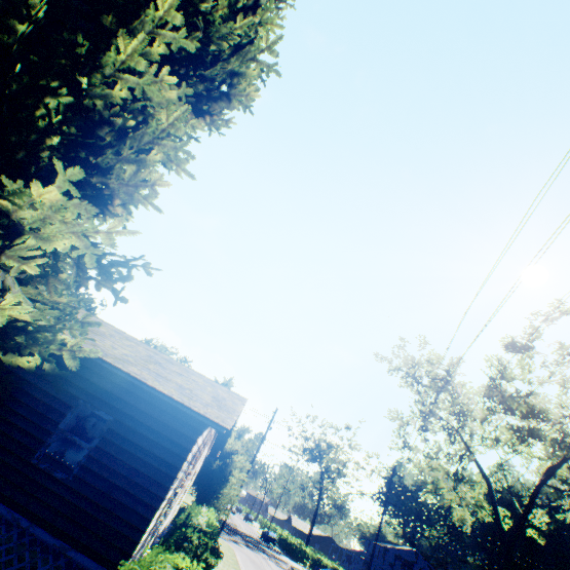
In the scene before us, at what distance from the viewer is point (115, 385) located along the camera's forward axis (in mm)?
8286

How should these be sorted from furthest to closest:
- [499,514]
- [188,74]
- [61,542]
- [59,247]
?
[499,514] > [188,74] > [61,542] > [59,247]

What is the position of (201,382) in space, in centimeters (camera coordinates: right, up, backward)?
(-304, -357, -1159)

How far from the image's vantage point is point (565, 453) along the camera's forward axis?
20790 millimetres

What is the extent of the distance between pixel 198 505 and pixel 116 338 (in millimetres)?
12075

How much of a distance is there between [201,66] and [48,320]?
27.6 ft

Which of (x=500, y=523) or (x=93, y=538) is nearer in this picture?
(x=93, y=538)

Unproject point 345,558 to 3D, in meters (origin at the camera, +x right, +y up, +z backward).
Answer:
(13.87, -63.55, -73.79)

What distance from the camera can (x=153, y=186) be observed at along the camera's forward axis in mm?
7979

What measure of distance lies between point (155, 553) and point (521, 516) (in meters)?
25.4

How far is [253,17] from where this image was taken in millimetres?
11517

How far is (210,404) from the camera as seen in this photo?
339 inches

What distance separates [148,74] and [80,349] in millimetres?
6811

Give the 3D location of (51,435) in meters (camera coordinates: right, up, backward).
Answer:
(-5.59, -3.63, -7.40)

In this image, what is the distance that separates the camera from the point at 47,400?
25.5 feet

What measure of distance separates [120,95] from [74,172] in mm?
2753

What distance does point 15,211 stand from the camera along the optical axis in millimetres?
5873

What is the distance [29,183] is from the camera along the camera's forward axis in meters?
6.63

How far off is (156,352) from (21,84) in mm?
9479

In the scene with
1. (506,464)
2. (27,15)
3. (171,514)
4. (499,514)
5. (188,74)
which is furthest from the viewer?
(506,464)

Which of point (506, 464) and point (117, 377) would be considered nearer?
point (117, 377)

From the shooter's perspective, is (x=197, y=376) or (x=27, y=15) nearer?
(x=27, y=15)

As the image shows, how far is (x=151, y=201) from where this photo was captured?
30.4ft
